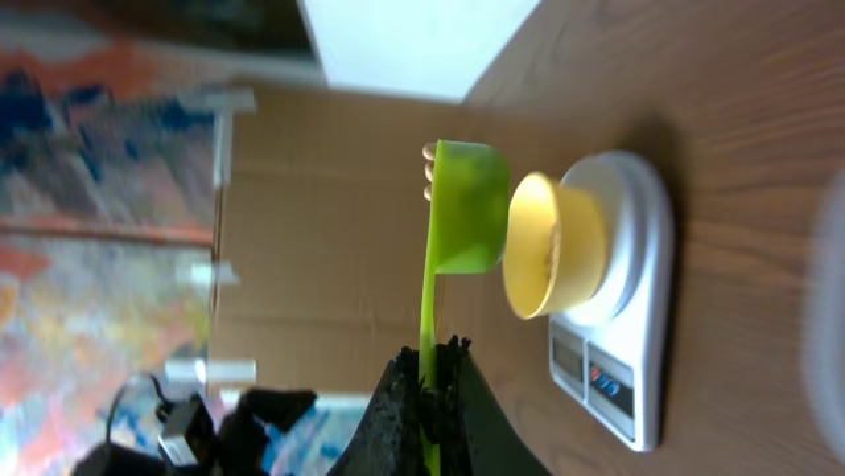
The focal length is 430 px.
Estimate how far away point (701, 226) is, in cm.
28.0
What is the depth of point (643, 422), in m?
0.30
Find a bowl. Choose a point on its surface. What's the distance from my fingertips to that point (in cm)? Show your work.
Where the fingertips would meet: at (417, 393), depth ≈ 9.5 cm
Bowl: at (556, 250), depth ≈ 30.3 cm
Forward = object depth - fingertip depth = 30.3 - 9.5 = 20.8 cm
Right of the fingertips ≈ 9.8 cm
Down from the fingertips ≈ -2.5 cm
Total distance = sqrt(forward^2 + right^2 + down^2) = sqrt(20.8^2 + 9.8^2 + (-2.5)^2) = 23.1 cm
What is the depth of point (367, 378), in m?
1.15
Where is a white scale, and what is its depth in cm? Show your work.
Pixel: (609, 332)
Opposite edges: (601, 421), (622, 152)
Apparent span = sqrt((622 - 601)^2 + (421 - 152)^2) = 270 px
Real span ≈ 21.7 cm
Depth = focal length * real span / apparent span = 430 * 21.7 / 270 = 34.6 cm
